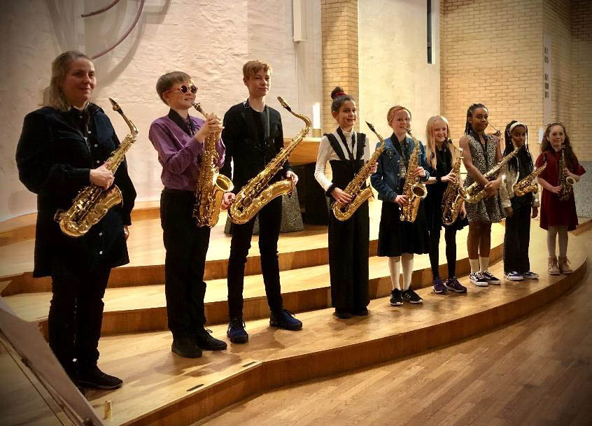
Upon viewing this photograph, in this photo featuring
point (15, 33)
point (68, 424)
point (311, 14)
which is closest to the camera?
point (68, 424)

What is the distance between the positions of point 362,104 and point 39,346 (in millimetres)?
8454

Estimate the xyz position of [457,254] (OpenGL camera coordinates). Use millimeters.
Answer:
(1536, -400, -6059)

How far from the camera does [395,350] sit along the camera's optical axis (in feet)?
13.3

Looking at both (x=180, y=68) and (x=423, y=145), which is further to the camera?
(x=180, y=68)

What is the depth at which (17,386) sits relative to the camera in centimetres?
221

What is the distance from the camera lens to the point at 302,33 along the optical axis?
8.82 metres

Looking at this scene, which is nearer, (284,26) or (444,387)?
(444,387)

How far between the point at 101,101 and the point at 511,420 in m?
5.56

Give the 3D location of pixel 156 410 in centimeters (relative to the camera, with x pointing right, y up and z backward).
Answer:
(-63, -89, -286)

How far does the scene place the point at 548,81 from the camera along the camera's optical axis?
37.5 ft

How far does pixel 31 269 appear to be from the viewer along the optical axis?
4426mm

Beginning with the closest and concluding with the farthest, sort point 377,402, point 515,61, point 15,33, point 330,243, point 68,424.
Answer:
point 68,424 < point 377,402 < point 330,243 < point 15,33 < point 515,61

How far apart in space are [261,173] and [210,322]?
1122 millimetres

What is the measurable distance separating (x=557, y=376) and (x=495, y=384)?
1.41 ft

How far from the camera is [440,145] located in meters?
5.02

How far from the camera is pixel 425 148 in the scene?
5035 mm

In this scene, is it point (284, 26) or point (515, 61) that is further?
point (515, 61)

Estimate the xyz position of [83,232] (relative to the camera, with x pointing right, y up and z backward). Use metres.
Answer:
(-0.94, -0.09, -2.80)

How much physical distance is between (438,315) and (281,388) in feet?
4.67

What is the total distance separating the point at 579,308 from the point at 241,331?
3.09 metres

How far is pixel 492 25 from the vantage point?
11484 millimetres

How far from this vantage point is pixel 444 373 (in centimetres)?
380
